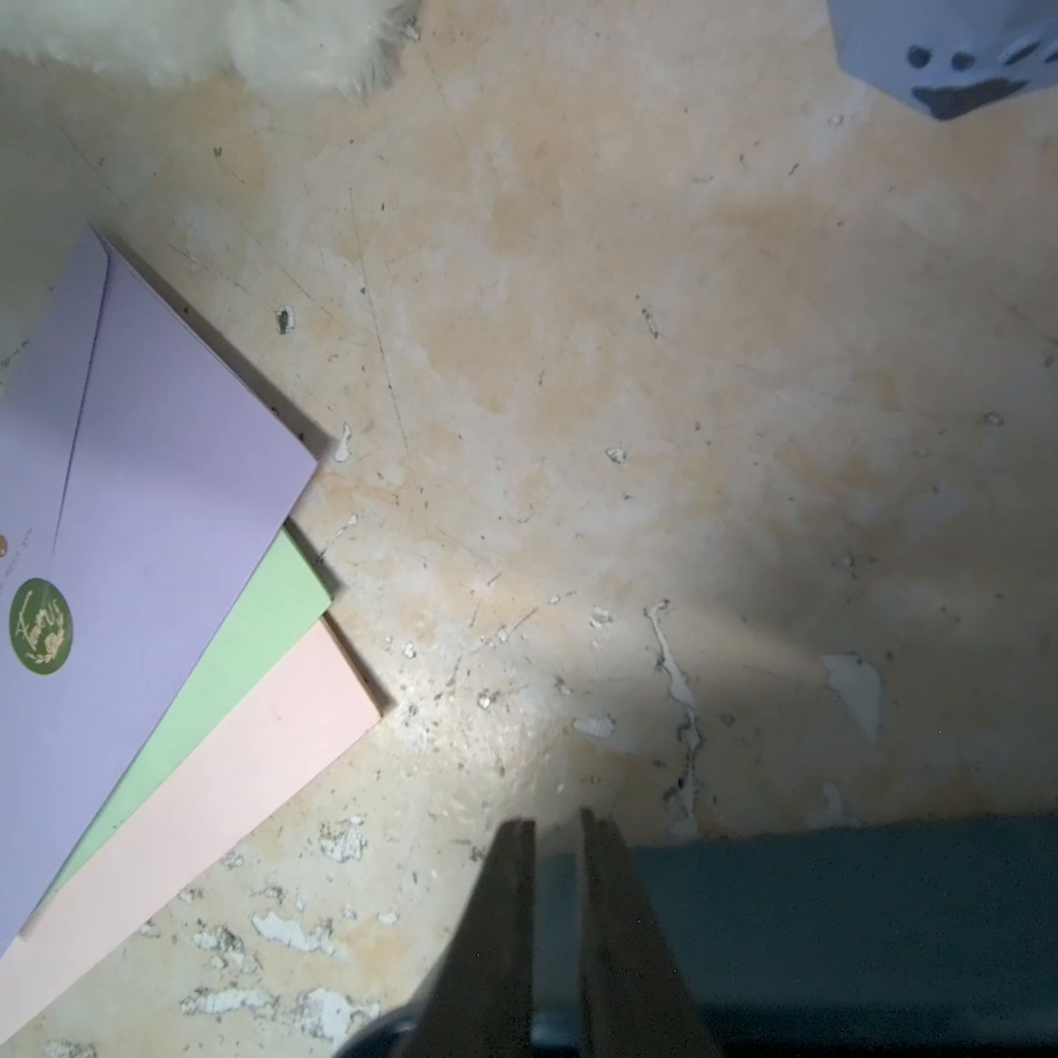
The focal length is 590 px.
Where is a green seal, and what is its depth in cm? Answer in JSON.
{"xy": [38, 626], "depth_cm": 20.6}
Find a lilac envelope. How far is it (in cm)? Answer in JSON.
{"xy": [137, 475], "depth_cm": 19.0}
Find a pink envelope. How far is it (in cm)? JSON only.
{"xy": [309, 711], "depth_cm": 17.5}
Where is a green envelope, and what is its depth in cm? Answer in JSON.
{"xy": [279, 607], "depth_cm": 17.6}
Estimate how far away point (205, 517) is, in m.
0.18
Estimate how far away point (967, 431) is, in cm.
12.8
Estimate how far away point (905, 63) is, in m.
0.12
